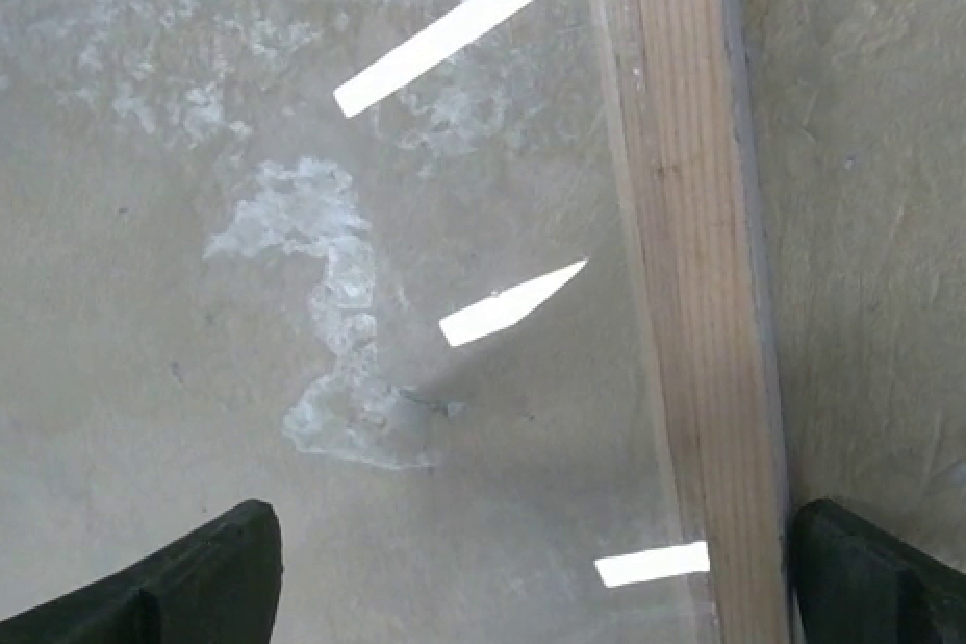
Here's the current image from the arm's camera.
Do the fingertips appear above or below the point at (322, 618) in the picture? The fingertips appear above the point at (322, 618) in the picture.
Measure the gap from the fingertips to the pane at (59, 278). Something like 0.107 m.
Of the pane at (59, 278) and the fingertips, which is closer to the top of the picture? The pane at (59, 278) is closer to the top edge than the fingertips.
